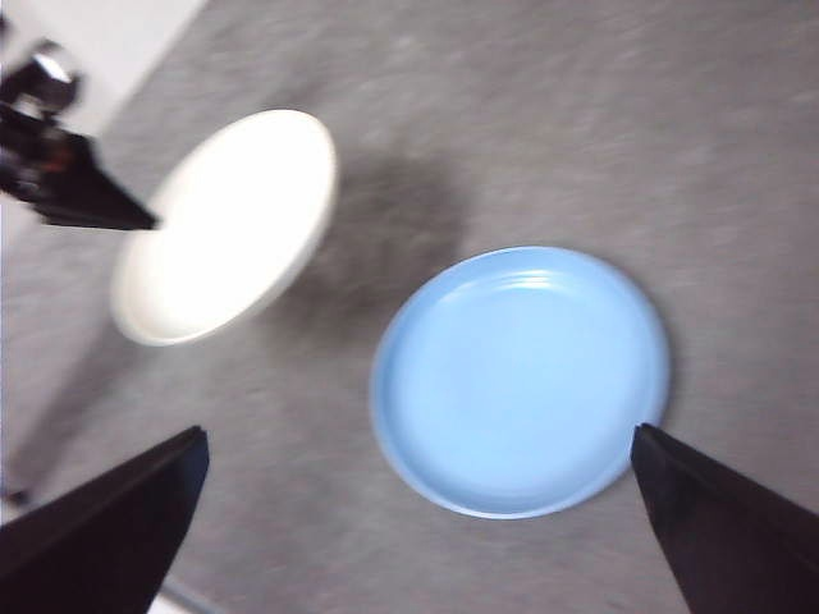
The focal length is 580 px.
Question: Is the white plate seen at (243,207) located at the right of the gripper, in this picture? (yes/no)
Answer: No

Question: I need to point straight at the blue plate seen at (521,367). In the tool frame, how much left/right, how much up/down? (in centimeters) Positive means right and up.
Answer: [7.3, -11.9]

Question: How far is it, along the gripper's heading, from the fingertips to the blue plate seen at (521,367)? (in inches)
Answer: 10.4

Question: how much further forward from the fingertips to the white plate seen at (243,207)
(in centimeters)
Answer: 33.8

